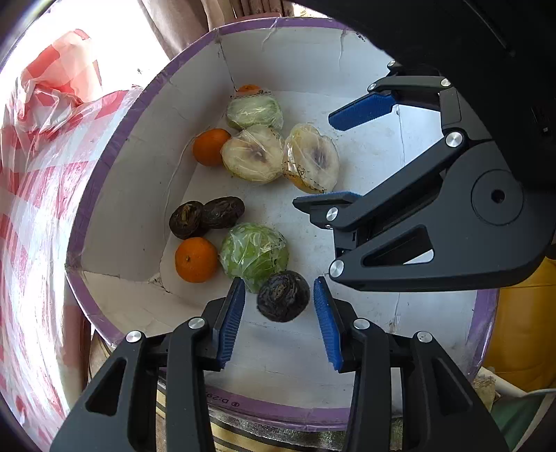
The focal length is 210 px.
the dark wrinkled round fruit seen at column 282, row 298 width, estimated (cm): 2.5
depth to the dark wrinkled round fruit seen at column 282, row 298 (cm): 10.7
